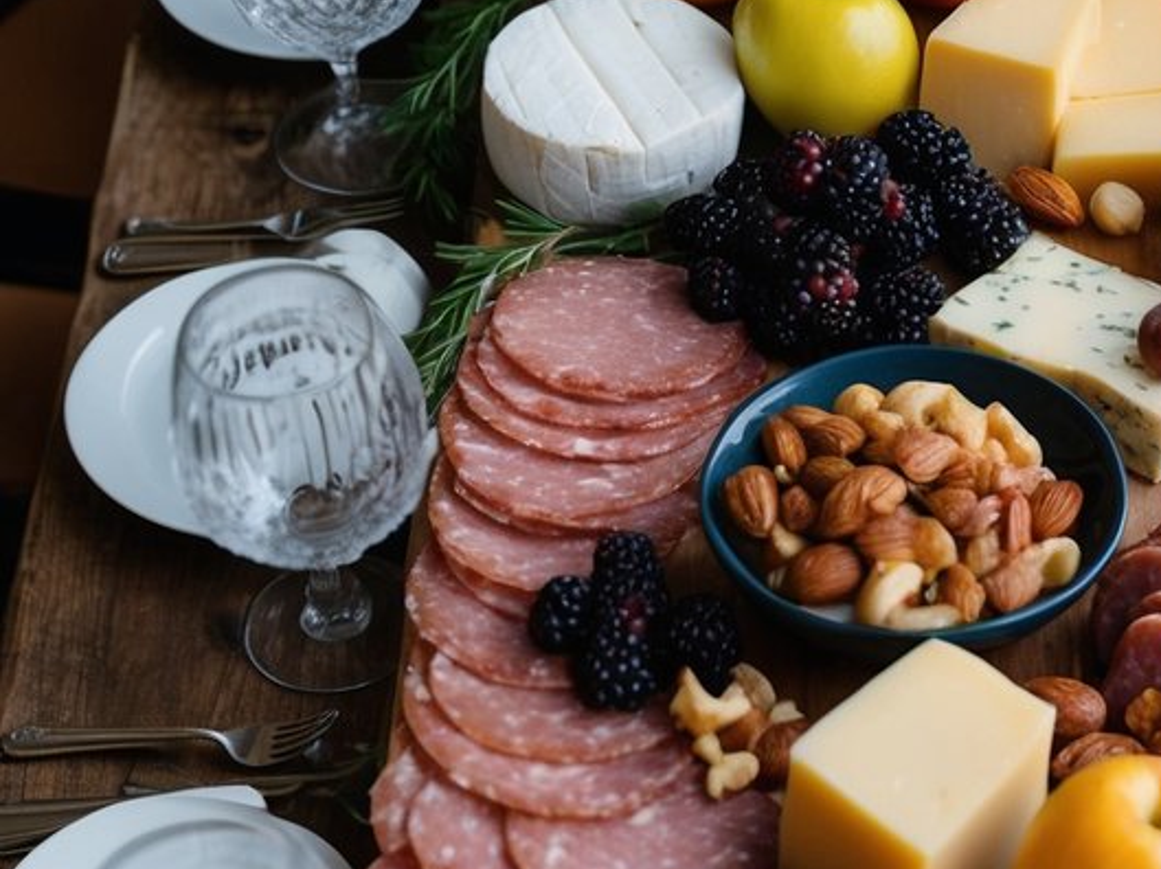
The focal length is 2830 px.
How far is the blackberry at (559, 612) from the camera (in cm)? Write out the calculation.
Endpoints: (559, 576), (559, 658)
Actual span: about 4.9 cm
Span in pixels = 658 - 576 = 82 px
Depth = focal length * actual span / span in pixels = 2830 * 4.9 / 82 = 169.1 cm
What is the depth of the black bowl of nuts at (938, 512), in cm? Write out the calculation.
Endpoints: (699, 501), (1128, 501)
Actual span: about 26.0 cm
Span in pixels = 1128 - 699 = 429 px
Depth = focal length * actual span / span in pixels = 2830 * 26.0 / 429 = 171.5 cm
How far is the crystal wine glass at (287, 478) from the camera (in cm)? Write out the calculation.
Endpoints: (262, 262), (356, 690)
Actual span: about 25.7 cm
Span in pixels = sqrt((356 - 262)^2 + (690 - 262)^2) = 438 px
Depth = focal length * actual span / span in pixels = 2830 * 25.7 / 438 = 166.1 cm
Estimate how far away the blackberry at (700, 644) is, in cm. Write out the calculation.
Endpoints: (708, 592), (708, 692)
Actual span: about 5.9 cm
Span in pixels = 692 - 592 = 100 px
Depth = focal length * actual span / span in pixels = 2830 * 5.9 / 100 = 167.0 cm
